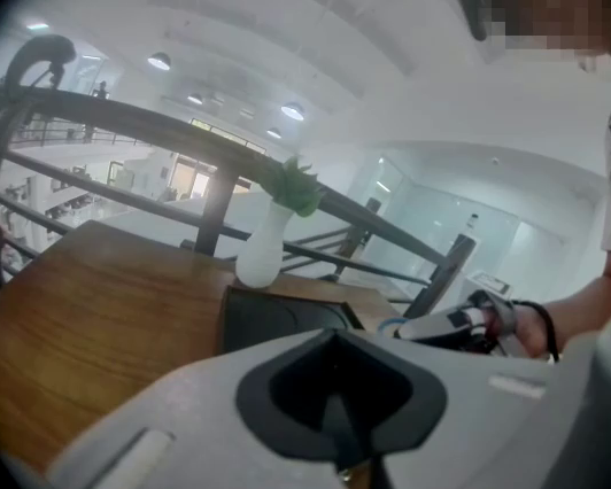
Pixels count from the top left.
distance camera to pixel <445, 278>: 121.8 cm
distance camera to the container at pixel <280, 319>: 26.4 cm
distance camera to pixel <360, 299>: 61.2 cm
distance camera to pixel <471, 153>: 129.1 cm
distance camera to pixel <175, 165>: 595.7 cm
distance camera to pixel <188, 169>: 623.5 cm
